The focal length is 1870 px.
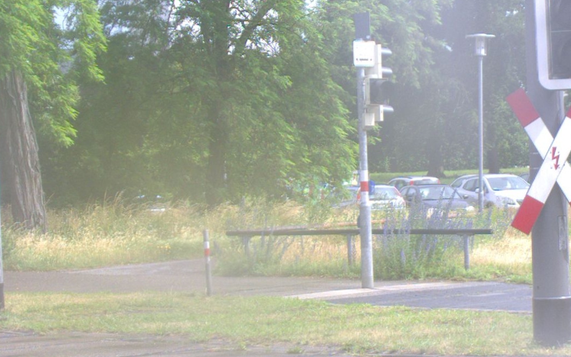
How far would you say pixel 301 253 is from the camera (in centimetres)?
3089

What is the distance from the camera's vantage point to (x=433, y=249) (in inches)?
1126

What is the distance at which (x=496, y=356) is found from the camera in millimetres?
15645

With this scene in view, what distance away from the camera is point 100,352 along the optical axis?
17588 millimetres

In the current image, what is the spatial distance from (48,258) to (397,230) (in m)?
7.15

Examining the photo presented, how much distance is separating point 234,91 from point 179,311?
22.3 m

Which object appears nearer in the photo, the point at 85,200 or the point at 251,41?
the point at 251,41

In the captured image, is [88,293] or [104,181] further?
[104,181]

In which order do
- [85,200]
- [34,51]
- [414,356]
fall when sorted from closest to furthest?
1. [414,356]
2. [34,51]
3. [85,200]

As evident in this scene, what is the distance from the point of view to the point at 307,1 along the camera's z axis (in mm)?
40778

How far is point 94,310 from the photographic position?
75.8 ft

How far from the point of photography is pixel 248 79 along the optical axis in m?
44.0

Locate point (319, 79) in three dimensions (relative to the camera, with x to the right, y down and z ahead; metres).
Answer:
(0.79, -2.32, 44.23)

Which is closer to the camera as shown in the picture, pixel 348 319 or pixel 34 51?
pixel 348 319

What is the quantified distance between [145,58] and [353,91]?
504 cm

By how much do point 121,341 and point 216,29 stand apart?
92.1ft

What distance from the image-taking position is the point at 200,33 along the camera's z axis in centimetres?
4651

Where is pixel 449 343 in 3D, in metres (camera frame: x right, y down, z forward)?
(1.45, 1.46, 16.64)

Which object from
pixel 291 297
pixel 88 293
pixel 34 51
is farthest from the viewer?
pixel 34 51

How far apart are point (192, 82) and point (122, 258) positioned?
11449 millimetres

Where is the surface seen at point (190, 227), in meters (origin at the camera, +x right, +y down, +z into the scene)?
(-1.90, 0.97, 37.19)

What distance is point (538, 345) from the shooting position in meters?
16.6

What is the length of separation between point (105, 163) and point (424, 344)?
97.1ft
